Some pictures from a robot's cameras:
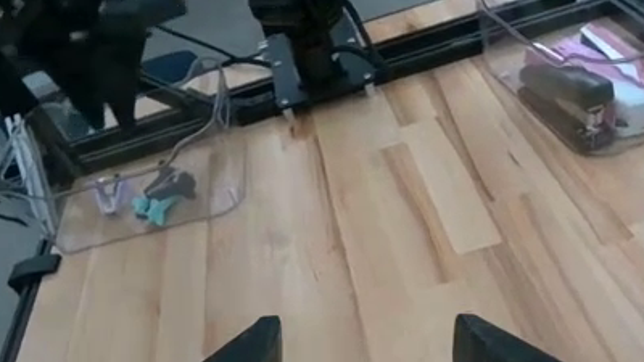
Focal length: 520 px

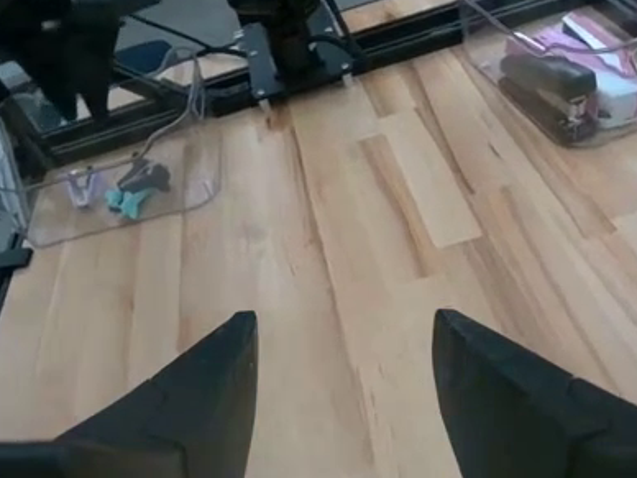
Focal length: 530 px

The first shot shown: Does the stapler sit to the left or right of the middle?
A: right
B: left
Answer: A
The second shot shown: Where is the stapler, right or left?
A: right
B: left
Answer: A
